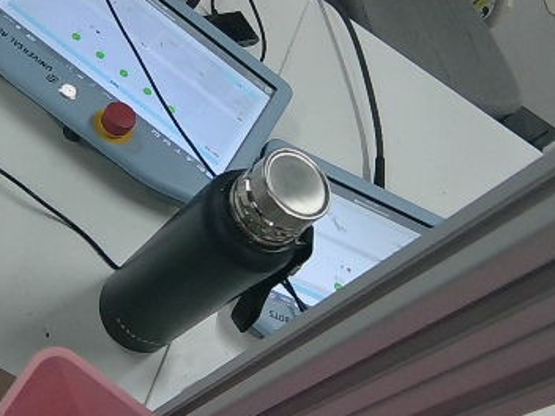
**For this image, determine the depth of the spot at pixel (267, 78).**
approx. 0.785 m

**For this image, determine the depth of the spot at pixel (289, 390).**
approx. 0.284 m

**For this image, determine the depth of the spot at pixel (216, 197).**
approx. 0.455 m

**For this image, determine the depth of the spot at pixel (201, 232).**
approx. 0.460 m

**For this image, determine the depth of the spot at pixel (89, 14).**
approx. 0.689 m

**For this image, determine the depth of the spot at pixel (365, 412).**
approx. 0.283 m

